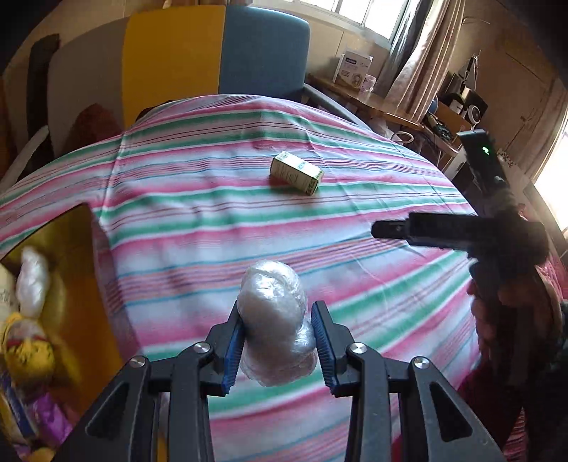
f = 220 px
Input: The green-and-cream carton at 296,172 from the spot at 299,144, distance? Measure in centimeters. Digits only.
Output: 12.4
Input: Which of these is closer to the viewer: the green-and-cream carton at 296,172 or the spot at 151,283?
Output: spot at 151,283
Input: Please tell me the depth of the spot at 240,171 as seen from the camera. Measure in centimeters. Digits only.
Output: 30.1
